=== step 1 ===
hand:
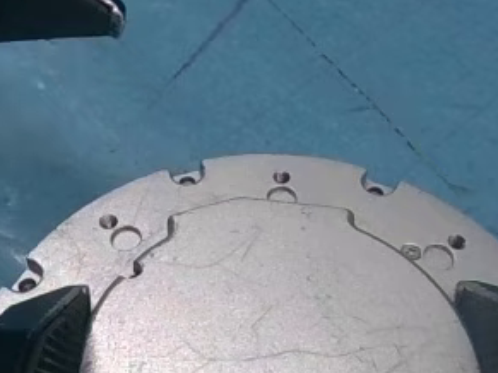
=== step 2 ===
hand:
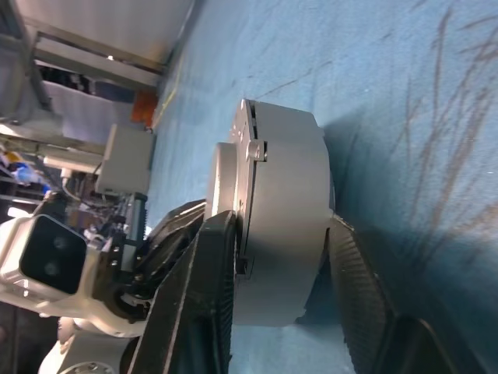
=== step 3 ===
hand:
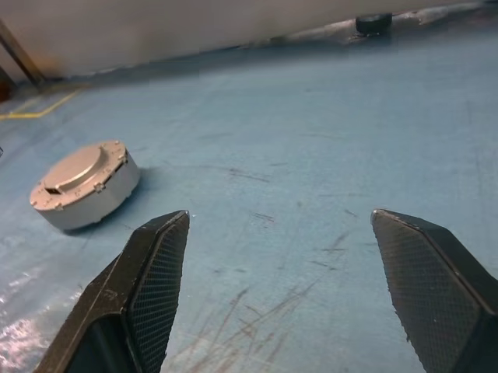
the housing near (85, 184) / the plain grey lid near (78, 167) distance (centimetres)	2.2
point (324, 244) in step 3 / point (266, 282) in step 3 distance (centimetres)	4.6
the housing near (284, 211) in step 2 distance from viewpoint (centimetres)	9.0
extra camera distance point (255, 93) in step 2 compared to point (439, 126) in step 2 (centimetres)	15.7
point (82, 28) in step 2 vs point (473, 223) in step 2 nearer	point (473, 223) in step 2
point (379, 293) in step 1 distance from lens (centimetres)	10.1
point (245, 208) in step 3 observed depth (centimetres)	24.9
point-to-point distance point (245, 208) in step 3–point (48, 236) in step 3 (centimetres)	21.2
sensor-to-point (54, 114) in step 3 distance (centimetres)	67.3
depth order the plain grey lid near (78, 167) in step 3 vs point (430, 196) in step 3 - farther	plain grey lid near (78, 167) in step 3
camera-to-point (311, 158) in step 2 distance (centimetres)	9.7
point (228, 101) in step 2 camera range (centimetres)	31.8
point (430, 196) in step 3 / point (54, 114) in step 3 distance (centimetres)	74.0
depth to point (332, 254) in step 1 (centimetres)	10.6
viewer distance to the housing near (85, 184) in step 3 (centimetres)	27.1
